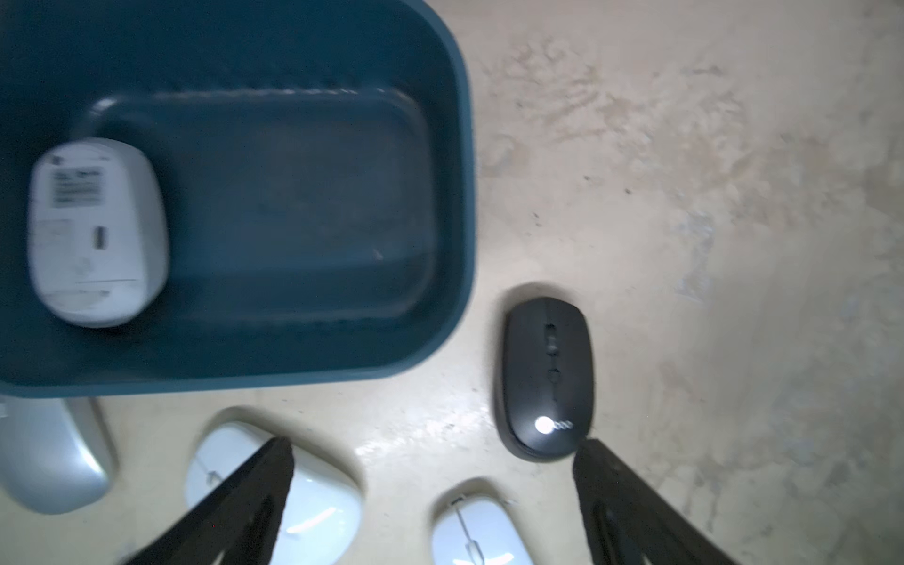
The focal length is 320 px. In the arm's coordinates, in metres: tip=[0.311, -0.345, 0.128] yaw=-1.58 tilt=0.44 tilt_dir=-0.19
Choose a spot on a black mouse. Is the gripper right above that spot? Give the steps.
Black mouse: at (544, 383)
Spot straight below the gripper: (423, 352)
Error right in the picture ≈ 0.070 m
Error up in the picture ≈ -0.012 m
Picture right, in the arm's axes = (cos(yaw), sin(yaw)) = (cos(-1.58), sin(-1.58)) = (-0.009, -1.000)
Picture up, in the arm's axes = (-sin(yaw), cos(yaw)) = (1.000, -0.009)
Move = error right · picture right + error up · picture up = 0.070 · (-0.009, -1.000) + (-0.012) · (1.000, -0.009) = (-0.013, -0.070) m
New position = tip + move = (0.311, -0.345) + (-0.013, -0.070) = (0.298, -0.415) m
Distance to move = √((-0.013)² + (-0.070)²) = 0.071 m
Lined up (within 0.02 m)? 0.071 ≥ 0.02, so no
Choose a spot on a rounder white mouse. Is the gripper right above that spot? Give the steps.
Rounder white mouse: at (99, 242)
Spot straight below the gripper: (423, 352)
Error right in the picture ≈ -0.161 m
Error up in the picture ≈ 0.064 m
Picture right, in the arm's axes = (cos(yaw), sin(yaw)) = (cos(-1.58), sin(-1.58)) = (-0.009, -1.000)
Picture up, in the arm's axes = (-sin(yaw), cos(yaw)) = (1.000, -0.009)
Move = error right · picture right + error up · picture up = -0.161 · (-0.009, -1.000) + 0.064 · (1.000, -0.009) = (0.065, 0.160) m
New position = tip + move = (0.311, -0.345) + (0.065, 0.160) = (0.376, -0.185) m
Distance to move = √(0.065² + 0.160²) = 0.173 m
Lined up (within 0.02 m)? 0.173 ≥ 0.02, so no
